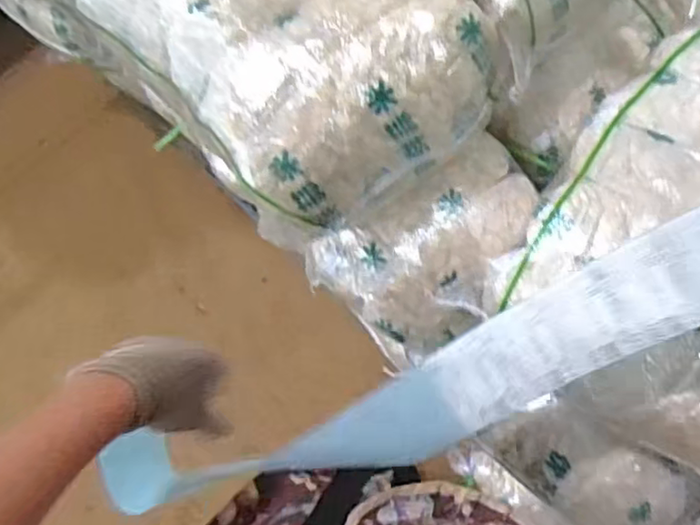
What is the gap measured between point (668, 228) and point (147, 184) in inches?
57.30

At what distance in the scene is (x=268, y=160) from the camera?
57.9 centimetres

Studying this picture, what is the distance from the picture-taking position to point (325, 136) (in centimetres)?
57.0

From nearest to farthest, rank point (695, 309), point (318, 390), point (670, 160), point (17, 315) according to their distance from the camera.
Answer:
point (695, 309) < point (670, 160) < point (318, 390) < point (17, 315)

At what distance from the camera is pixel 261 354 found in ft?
4.651

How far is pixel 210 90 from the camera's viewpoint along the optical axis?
0.588m

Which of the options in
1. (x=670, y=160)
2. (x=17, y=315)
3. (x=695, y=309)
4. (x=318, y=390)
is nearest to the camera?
(x=695, y=309)

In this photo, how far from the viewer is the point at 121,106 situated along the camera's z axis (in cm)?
159.0

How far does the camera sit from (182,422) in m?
0.486

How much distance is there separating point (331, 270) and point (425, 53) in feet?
0.943

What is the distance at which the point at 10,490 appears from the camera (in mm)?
391

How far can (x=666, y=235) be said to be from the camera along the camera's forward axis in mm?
359

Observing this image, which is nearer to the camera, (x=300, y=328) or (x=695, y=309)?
(x=695, y=309)

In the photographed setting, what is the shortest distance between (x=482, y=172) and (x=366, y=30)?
22.3 centimetres

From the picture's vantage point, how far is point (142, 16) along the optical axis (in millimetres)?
624

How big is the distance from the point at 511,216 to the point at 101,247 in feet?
3.997

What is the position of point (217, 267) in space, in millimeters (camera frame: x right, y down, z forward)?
(-284, 7, 1449)

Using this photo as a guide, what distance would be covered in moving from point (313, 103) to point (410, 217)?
0.645 feet

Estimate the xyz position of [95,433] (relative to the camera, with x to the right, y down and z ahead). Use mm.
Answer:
(-154, 106, 427)

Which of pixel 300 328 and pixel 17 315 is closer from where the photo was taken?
pixel 300 328

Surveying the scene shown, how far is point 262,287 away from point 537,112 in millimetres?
870

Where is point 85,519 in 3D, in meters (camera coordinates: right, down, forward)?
(-0.234, 0.234, 0.632)

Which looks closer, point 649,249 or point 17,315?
point 649,249
